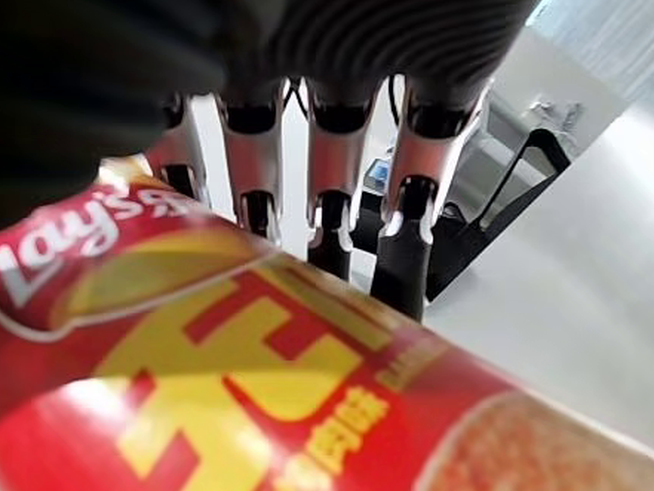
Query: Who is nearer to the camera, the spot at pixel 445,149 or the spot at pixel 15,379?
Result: The spot at pixel 15,379 sits closer.
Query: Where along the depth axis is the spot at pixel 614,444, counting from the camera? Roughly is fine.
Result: About 0.08 m.
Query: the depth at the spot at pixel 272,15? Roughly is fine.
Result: 0.07 m or so.
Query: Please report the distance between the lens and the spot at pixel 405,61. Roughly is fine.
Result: The camera is 0.08 m from the spot at pixel 405,61.
